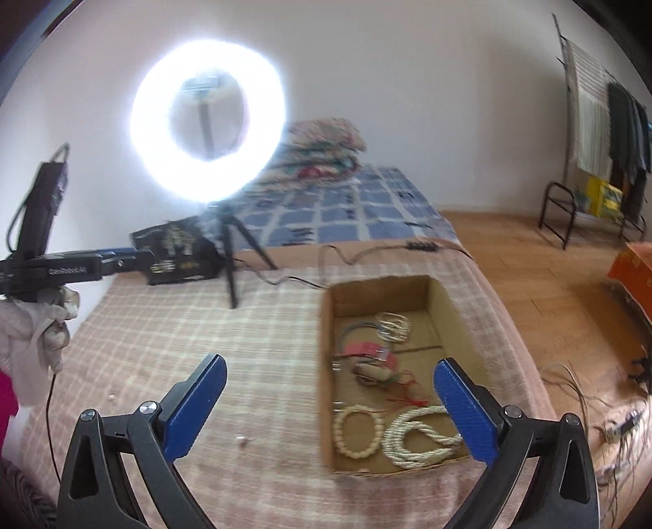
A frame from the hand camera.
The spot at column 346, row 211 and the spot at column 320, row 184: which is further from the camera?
spot at column 320, row 184

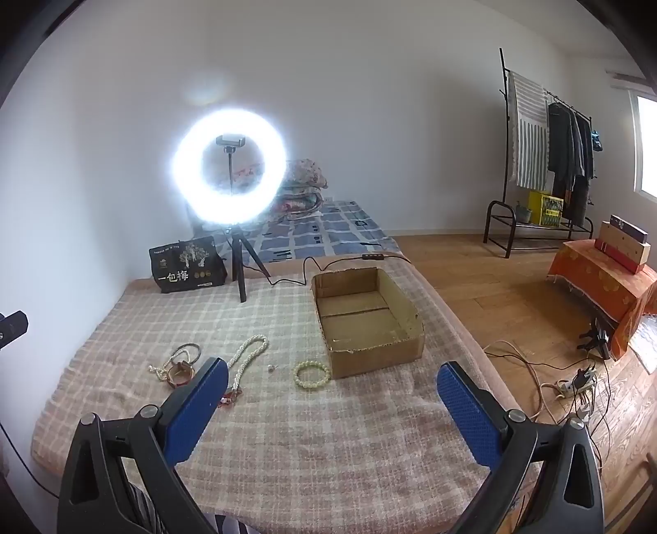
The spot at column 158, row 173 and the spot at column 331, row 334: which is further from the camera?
spot at column 158, row 173

